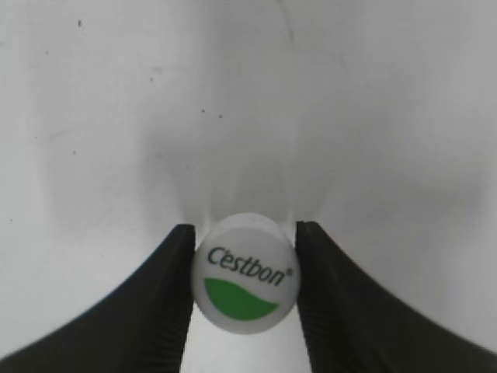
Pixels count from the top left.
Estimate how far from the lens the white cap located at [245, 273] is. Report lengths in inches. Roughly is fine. Looks like 4 inches.
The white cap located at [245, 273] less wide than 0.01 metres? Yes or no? No.
